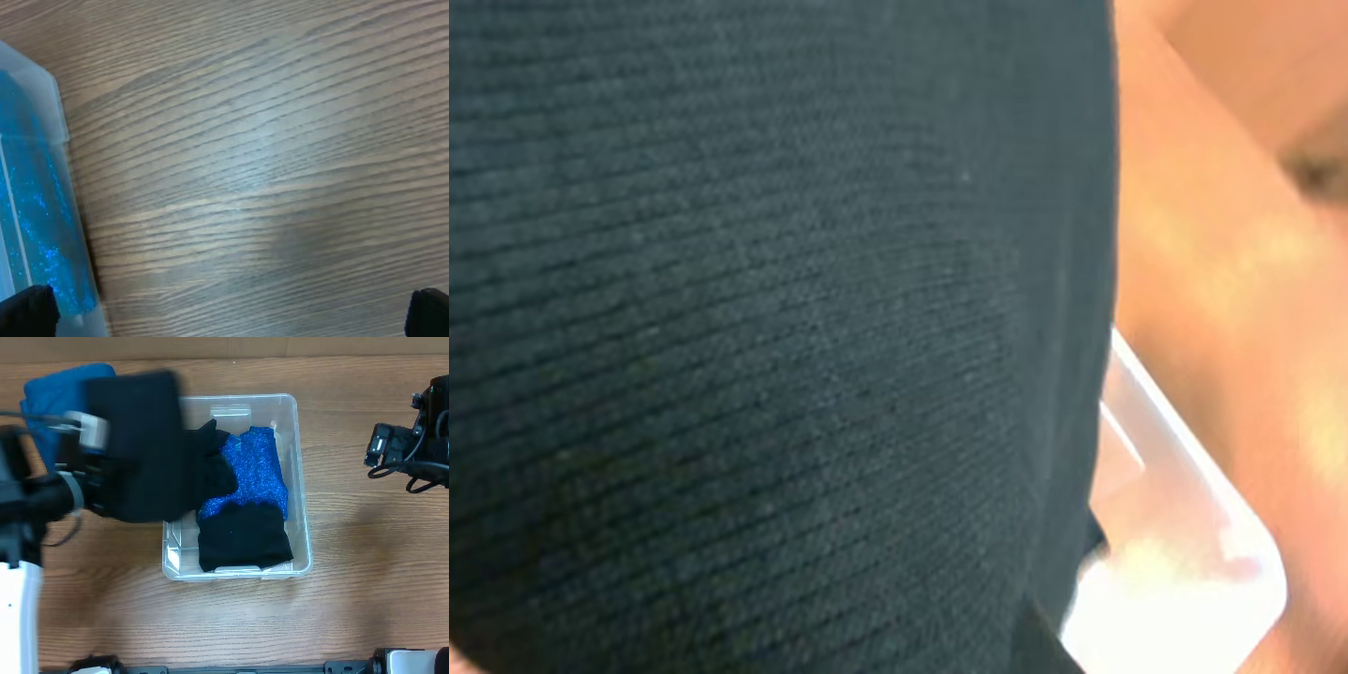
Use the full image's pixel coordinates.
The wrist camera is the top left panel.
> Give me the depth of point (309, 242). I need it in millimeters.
314 mm
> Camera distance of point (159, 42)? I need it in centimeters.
33.8 cm
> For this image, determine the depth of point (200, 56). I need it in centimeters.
33.2 cm
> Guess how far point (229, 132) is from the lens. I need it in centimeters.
32.7 cm
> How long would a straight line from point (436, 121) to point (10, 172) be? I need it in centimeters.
33.8 cm
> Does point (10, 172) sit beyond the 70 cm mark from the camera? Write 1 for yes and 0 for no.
0
